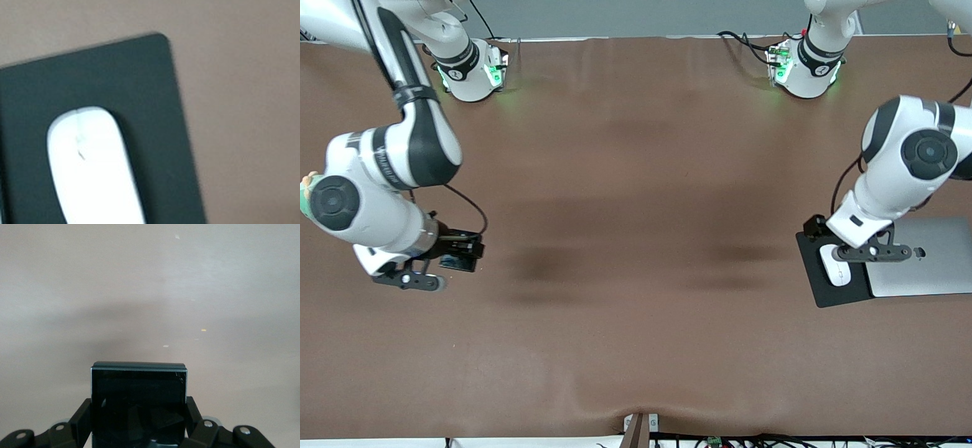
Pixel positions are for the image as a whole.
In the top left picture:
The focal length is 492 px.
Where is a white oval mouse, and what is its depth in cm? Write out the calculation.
Pixel: (96, 182)
Edge pixels: (58, 194), (132, 173)
Apparent size = sqrt((132 - 58)^2 + (194 - 173)^2) = 77 px
Real size ≈ 5.9 cm
Depth = focal length * real size / apparent size = 492 * 5.9 / 77 = 37.7 cm
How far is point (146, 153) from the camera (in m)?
0.377
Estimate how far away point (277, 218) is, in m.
0.377
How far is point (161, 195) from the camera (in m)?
0.380
